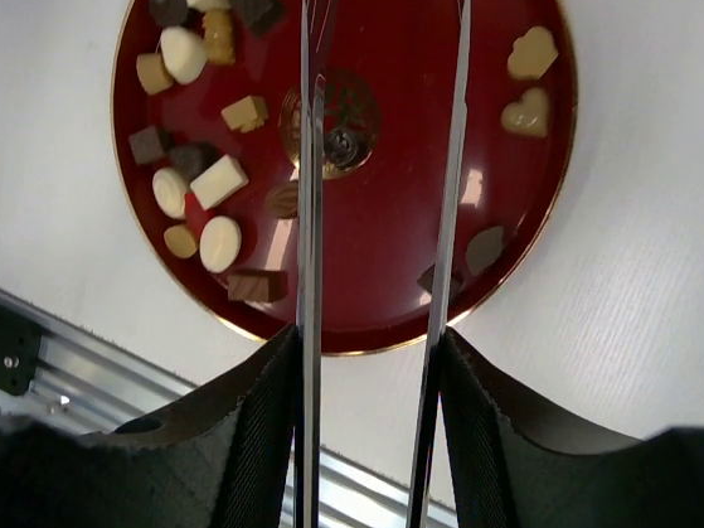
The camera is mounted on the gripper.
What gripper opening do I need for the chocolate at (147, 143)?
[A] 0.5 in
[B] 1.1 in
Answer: B
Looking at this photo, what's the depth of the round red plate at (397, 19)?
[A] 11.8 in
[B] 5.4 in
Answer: A
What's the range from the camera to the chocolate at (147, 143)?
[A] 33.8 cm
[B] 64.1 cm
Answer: A
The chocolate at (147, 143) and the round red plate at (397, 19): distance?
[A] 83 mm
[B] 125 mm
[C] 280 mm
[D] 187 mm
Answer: D
